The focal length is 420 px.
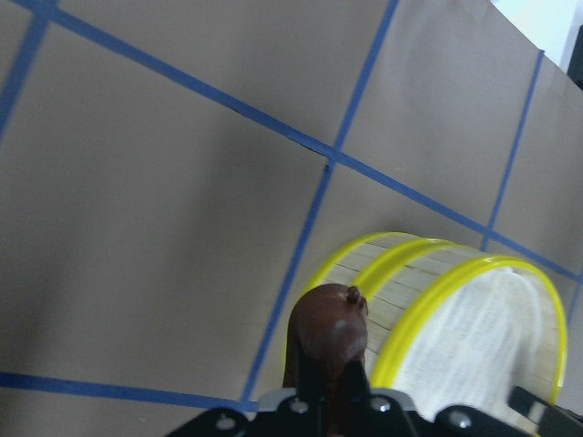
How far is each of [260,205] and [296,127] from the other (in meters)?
0.075

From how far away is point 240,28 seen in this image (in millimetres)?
334

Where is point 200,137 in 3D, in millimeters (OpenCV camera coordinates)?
(-74, -63, 327)

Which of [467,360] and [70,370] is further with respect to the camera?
[467,360]

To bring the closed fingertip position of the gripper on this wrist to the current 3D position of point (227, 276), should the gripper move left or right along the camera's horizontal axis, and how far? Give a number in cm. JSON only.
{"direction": "left", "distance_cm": 6.8}

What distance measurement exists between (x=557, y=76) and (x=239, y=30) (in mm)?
441

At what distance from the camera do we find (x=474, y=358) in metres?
0.376

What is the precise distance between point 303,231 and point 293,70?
0.140 metres

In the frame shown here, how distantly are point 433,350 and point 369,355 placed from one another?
3.24 inches

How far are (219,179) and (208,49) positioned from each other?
10.0 cm

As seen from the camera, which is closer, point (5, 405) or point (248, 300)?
point (5, 405)

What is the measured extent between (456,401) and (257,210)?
0.796ft

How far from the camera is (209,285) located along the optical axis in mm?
343

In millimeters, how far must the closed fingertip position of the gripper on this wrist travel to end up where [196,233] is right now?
200

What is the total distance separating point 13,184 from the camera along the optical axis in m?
0.271

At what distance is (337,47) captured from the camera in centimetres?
37.9

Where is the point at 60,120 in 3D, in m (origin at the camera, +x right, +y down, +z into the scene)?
(-0.157, -0.065, 0.281)

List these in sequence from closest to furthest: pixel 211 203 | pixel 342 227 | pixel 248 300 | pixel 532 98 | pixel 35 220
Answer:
pixel 35 220
pixel 211 203
pixel 248 300
pixel 342 227
pixel 532 98

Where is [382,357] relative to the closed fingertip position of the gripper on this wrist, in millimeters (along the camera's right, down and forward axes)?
(47, 36, 123)

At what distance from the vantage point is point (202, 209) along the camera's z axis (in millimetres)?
334

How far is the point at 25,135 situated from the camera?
27.2 centimetres

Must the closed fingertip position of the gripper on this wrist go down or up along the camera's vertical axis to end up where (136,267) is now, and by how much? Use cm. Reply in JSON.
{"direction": "up", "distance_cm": 2.2}

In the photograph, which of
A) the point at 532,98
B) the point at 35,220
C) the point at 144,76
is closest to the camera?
the point at 35,220

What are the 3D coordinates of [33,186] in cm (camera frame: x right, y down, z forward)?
(-17.3, -2.1, 27.7)

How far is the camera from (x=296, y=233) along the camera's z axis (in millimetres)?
377

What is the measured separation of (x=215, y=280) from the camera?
1.132ft
